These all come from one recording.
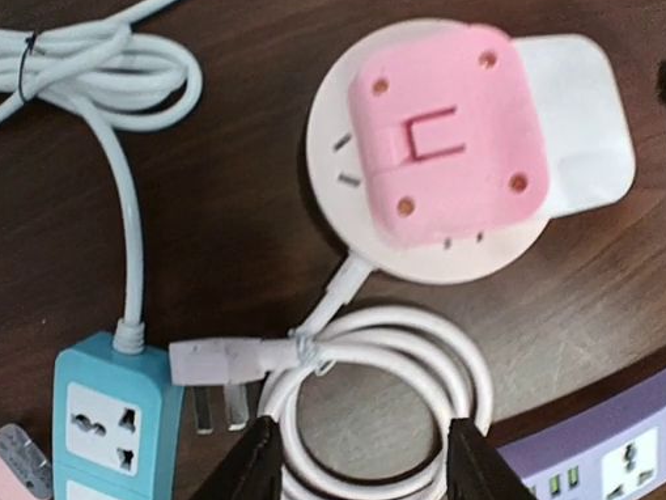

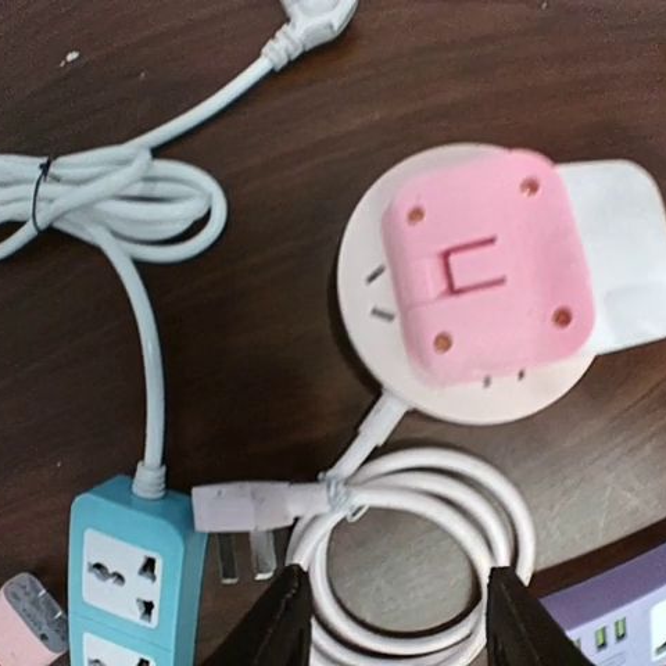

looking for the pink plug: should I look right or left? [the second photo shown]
left
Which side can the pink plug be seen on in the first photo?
left
